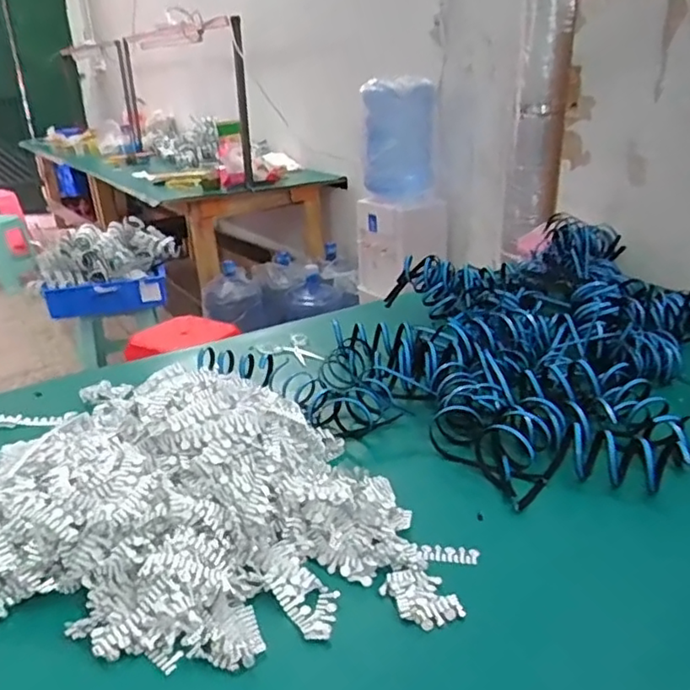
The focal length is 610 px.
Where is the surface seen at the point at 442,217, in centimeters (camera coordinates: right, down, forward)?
(30.3, -39.8, 190.0)

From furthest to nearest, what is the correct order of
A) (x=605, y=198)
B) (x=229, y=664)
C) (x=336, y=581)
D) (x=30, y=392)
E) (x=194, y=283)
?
(x=194, y=283) → (x=605, y=198) → (x=30, y=392) → (x=336, y=581) → (x=229, y=664)

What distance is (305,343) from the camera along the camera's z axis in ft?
3.510

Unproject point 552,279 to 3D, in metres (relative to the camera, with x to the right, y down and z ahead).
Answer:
(0.359, -0.113, 1.054)

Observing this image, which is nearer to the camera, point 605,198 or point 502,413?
point 502,413

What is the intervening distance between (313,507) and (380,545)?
0.255ft

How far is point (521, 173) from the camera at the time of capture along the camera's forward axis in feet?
4.772

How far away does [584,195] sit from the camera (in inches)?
51.99

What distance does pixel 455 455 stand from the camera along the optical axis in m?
0.749

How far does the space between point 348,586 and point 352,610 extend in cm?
2.7

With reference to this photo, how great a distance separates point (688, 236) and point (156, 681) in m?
1.092

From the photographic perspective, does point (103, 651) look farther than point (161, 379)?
No

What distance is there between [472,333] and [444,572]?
1.347 ft

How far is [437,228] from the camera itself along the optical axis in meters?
1.925

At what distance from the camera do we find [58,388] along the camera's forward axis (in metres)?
0.945

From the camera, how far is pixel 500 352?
885mm

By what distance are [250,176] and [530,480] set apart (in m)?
1.953

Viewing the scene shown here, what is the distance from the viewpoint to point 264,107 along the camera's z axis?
2.754 meters

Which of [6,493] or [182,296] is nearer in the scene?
[6,493]

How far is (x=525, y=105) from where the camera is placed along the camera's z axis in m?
1.482

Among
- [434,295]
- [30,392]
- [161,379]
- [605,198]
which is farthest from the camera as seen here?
[605,198]

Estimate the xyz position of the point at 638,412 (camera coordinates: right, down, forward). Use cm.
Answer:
(36.8, 8.5, 76.4)

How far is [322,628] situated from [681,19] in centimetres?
112.9
